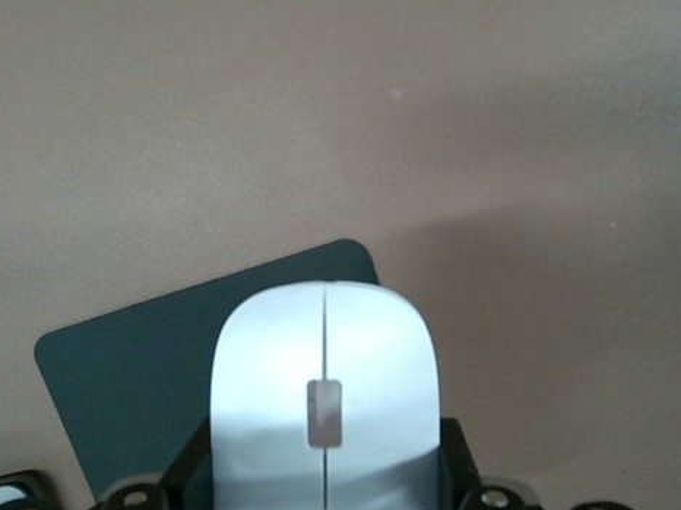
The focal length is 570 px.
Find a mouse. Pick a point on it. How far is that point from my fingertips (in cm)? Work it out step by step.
Where the fingertips would meet: at (330, 464), depth ≈ 16.4 cm
Mouse: at (323, 411), depth ≈ 13.6 cm
Forward = object depth - fingertip depth = 13.6 - 16.4 = -2.8 cm
Right of the fingertips ≈ 0.0 cm
Down from the fingertips ≈ -2.4 cm
Straight-line distance = sqrt(forward^2 + right^2 + down^2) = sqrt((-2.8)^2 + 0.0^2 + (-2.4)^2) = 3.7 cm
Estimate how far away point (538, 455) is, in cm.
24.8
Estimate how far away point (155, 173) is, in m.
0.243
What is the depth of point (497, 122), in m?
0.228
